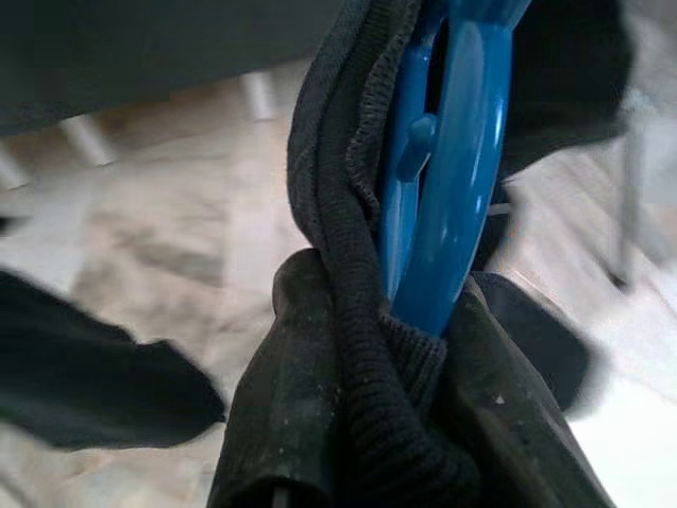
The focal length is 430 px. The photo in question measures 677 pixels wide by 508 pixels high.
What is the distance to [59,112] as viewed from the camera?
827 mm

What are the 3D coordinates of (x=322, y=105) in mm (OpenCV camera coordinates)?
(-4, -32, 92)

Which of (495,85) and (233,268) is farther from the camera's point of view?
(233,268)

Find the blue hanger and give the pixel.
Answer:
[457, 159]

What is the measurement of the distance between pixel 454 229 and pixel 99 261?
928 millimetres

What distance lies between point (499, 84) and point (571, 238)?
1.051 meters

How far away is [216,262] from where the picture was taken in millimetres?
866

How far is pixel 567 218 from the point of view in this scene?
1.013m

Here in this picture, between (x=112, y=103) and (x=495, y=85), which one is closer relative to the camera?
(x=495, y=85)

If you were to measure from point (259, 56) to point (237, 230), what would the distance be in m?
0.357

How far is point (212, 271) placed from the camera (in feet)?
2.811

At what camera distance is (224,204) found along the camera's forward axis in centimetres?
92.9

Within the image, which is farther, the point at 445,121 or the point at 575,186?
the point at 575,186

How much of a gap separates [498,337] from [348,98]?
0.059 metres

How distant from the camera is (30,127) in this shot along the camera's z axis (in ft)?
2.726

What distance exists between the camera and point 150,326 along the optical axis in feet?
2.620

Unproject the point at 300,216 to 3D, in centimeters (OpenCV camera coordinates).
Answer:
(-0.9, -0.8, 9.1)

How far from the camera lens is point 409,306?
64 mm
